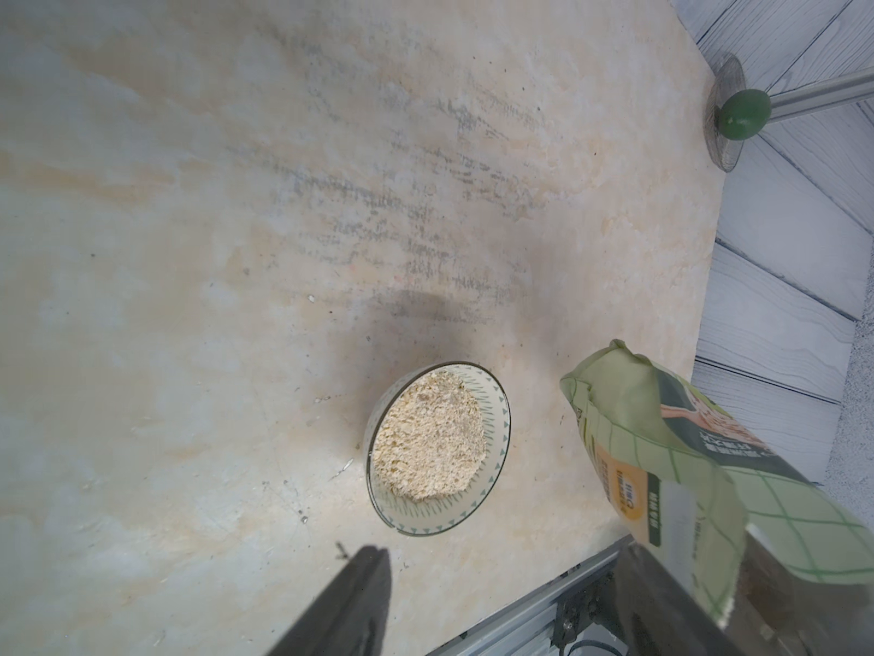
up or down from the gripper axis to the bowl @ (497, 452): Down.
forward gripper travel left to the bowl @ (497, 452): 7 in.
